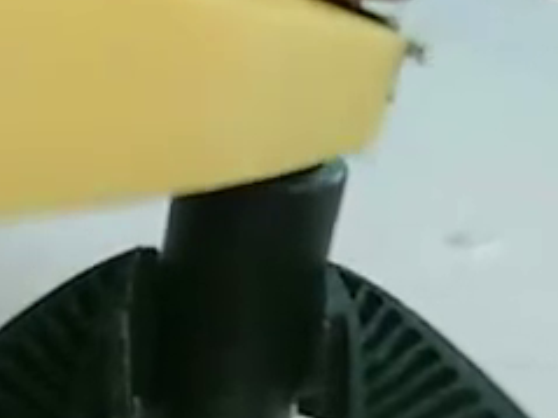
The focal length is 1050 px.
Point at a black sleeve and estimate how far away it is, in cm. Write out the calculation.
Location: (239, 339)
Endpoints: (135, 298), (325, 324)
Apparent span = sqrt((325 - 135)^2 + (324 - 298)^2) = 192 px
Real span ≈ 2.3 cm
Depth = focal length * real span / apparent span = 1050 * 2.3 / 192 = 12.6 cm
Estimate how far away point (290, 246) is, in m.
0.119
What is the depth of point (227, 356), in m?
0.121
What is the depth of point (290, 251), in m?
0.119
